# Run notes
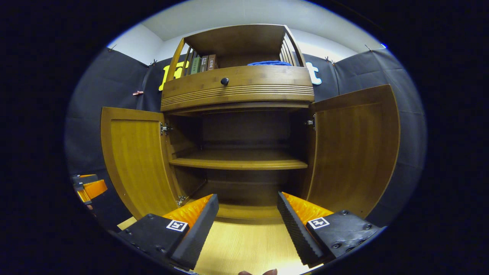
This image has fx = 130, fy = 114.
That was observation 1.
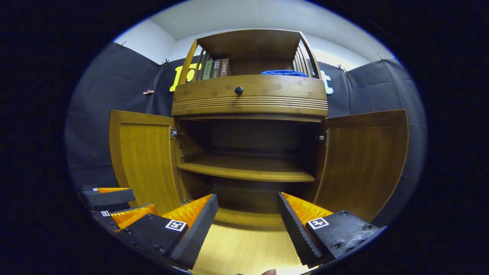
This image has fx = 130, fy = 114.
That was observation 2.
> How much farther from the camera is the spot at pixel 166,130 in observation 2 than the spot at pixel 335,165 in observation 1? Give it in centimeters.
14.3 centimeters
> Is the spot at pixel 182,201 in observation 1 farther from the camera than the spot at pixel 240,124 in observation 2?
No
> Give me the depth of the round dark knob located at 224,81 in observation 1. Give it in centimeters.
32.7 centimeters
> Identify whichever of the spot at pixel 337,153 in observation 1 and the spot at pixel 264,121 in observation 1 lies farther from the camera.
The spot at pixel 264,121 in observation 1
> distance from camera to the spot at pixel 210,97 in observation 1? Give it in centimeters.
35.2 centimeters
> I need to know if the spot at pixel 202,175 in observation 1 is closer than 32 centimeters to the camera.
No
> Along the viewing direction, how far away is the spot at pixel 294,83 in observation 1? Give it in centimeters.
32.3 centimeters
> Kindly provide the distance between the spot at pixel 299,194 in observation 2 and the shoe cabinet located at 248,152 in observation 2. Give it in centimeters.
40.1 centimeters
